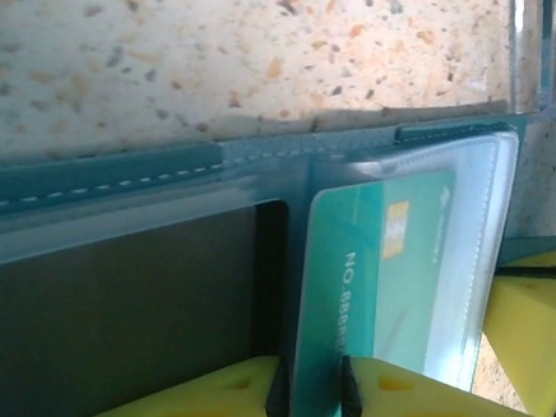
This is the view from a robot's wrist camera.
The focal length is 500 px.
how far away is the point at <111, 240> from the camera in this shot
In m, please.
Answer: 0.072 metres
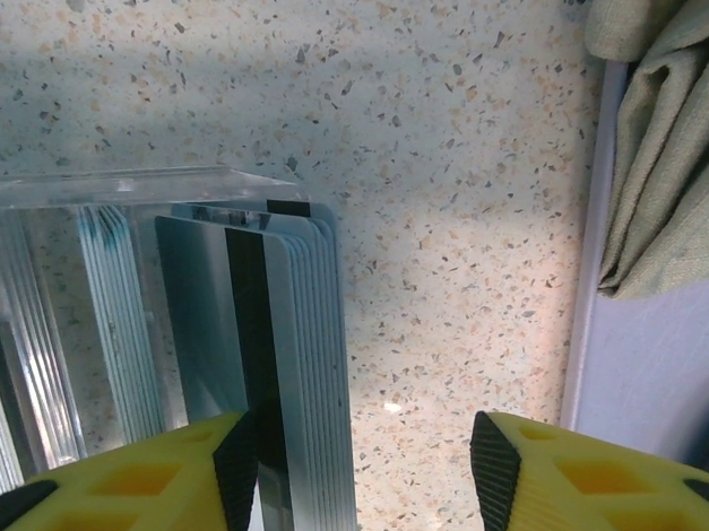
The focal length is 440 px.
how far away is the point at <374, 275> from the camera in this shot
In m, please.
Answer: 0.151 metres
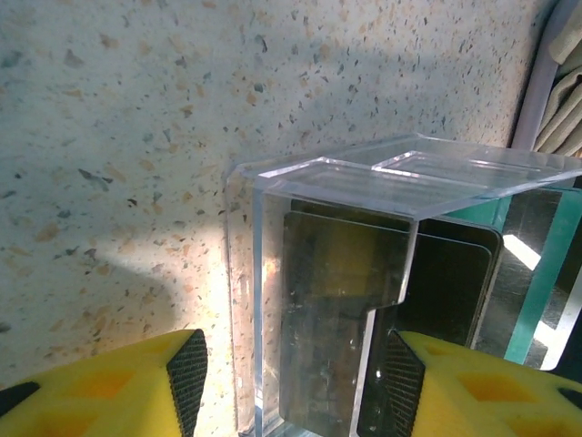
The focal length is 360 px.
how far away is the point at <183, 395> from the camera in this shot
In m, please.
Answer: 0.077 metres
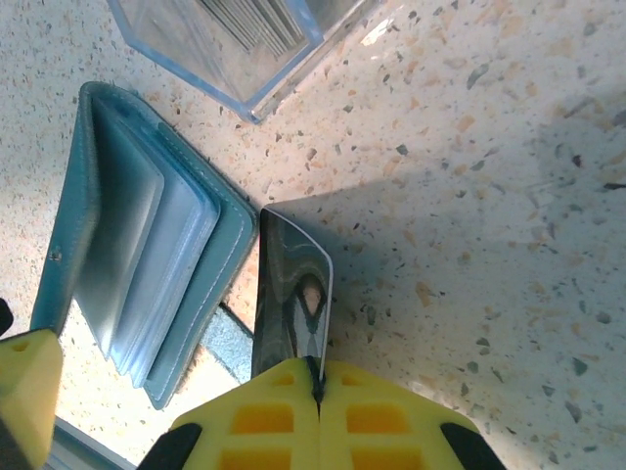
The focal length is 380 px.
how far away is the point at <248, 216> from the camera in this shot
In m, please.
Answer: 0.117 metres
